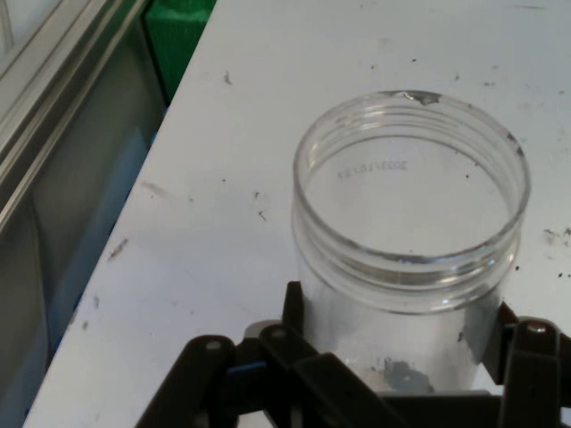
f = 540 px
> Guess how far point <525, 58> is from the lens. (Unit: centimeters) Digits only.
45.5
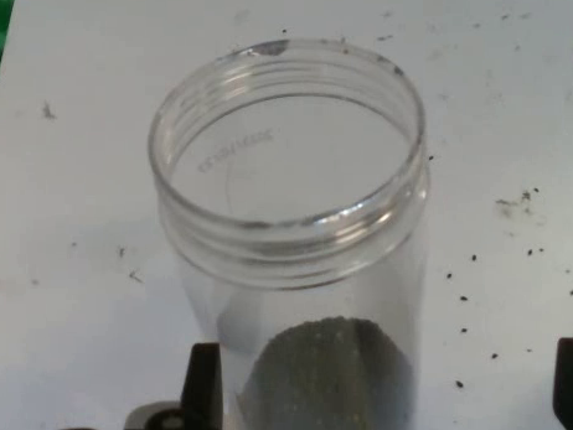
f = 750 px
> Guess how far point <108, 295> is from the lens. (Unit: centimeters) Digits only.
36.6
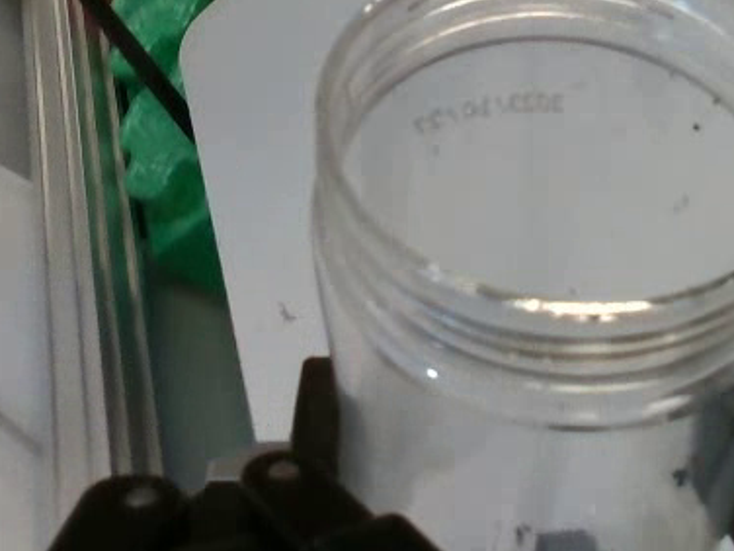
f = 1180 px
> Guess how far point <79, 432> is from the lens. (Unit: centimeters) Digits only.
77.1
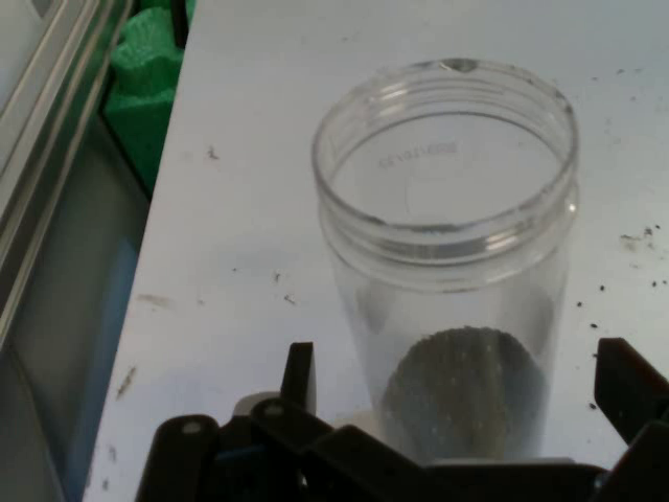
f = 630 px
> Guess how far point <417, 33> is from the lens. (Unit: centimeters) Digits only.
50.6
